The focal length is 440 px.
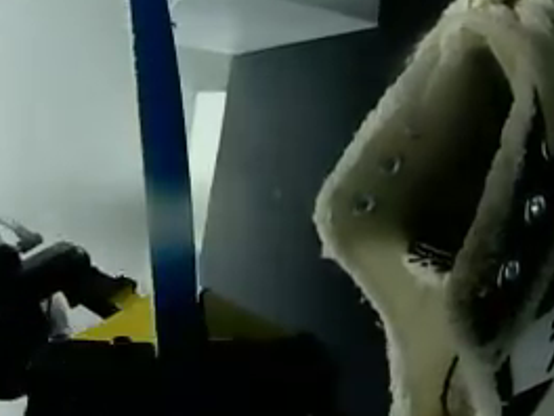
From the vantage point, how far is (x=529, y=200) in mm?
103

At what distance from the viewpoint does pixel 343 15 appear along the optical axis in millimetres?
295

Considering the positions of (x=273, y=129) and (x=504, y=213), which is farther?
(x=273, y=129)

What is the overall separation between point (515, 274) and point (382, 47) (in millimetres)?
239

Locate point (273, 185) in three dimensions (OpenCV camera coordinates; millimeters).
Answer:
(-3, -23, 468)

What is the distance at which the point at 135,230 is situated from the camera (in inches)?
60.32

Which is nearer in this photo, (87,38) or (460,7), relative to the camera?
(460,7)

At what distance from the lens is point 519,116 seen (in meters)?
0.101

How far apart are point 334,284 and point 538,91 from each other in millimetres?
259

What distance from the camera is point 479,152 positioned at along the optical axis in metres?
0.156

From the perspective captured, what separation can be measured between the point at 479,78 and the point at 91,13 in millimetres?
1445

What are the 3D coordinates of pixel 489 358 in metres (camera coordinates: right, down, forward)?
(0.059, 0.042, 0.107)

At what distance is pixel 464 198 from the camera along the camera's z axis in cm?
16.6

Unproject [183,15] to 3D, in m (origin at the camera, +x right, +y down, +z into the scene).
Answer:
(-0.082, -0.174, 0.369)

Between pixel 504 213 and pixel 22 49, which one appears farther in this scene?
pixel 22 49

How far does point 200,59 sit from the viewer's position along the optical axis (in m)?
1.441

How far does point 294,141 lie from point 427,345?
10.84 inches

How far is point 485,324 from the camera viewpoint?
0.102 m

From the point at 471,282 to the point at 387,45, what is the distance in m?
0.241

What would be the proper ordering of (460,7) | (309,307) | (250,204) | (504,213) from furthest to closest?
(250,204) → (309,307) → (460,7) → (504,213)

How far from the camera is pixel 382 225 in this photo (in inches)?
6.71

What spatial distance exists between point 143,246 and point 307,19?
1.370 metres

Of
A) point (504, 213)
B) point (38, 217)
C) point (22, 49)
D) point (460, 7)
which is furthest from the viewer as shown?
point (38, 217)
